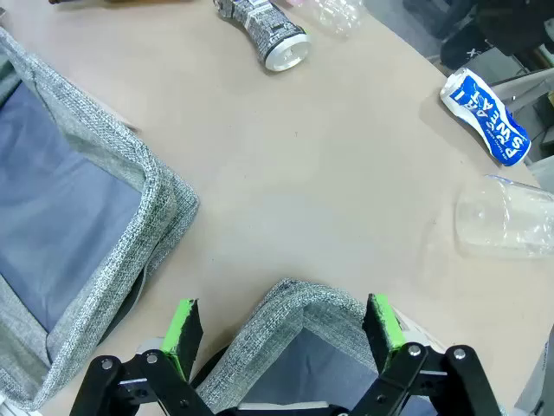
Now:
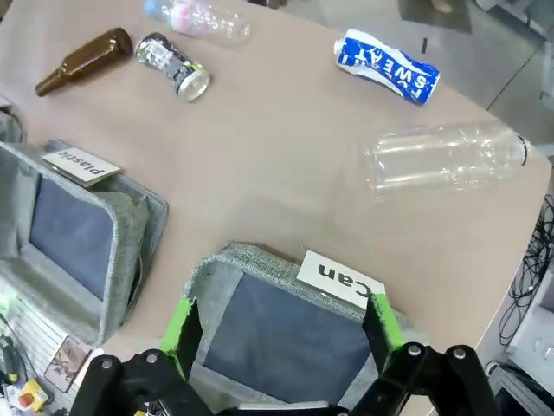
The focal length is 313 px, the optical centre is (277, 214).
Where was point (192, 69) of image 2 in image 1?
[301, 30]
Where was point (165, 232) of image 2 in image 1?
[183, 243]
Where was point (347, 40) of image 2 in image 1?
[467, 78]
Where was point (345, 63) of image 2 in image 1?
[457, 100]
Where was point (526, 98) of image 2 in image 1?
hidden
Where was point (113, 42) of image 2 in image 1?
out of view
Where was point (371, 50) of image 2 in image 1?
[485, 96]
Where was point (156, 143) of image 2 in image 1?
[203, 109]
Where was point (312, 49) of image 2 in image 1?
[416, 76]
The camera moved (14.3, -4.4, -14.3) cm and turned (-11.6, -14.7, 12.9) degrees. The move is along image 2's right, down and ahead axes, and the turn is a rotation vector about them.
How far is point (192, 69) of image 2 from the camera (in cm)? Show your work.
Same point in image 1: (301, 30)
Lens distortion: too large to triangulate
Estimated depth ≈ 34.8 cm
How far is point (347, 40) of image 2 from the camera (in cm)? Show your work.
Same point in image 1: (467, 78)
Lens distortion: too large to triangulate
Estimated depth ≈ 32.3 cm
